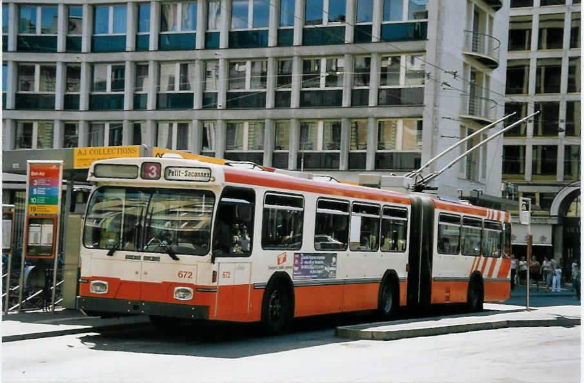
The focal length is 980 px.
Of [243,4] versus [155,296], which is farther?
[243,4]

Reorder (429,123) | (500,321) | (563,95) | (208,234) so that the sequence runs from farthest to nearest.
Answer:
(563,95) > (429,123) > (500,321) > (208,234)

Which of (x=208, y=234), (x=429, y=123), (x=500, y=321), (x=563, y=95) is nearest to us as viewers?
(x=208, y=234)

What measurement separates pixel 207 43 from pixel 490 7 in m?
12.2

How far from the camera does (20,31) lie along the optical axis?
43094 millimetres

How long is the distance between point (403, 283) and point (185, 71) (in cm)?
2297

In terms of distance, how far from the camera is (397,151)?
38.0 meters

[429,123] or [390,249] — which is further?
[429,123]

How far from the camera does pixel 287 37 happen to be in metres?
39.4

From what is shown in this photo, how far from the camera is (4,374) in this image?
10320 millimetres

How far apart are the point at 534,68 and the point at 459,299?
3689 cm

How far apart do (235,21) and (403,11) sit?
720cm

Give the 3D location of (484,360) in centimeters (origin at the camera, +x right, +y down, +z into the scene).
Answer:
(256, 225, 1303)

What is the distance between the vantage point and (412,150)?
37.8 meters

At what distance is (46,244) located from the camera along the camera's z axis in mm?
16656

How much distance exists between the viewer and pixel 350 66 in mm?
38469

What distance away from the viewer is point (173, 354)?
1250 centimetres

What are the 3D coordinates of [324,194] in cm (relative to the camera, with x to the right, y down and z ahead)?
(56, 4, 1680)

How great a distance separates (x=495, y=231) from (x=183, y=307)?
1338cm

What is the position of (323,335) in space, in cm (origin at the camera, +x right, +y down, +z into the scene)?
(52, 237, 1616)

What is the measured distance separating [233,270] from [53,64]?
31.3 metres

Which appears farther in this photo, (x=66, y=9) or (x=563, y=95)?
(x=563, y=95)

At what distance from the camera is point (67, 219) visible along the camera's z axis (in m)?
16.6
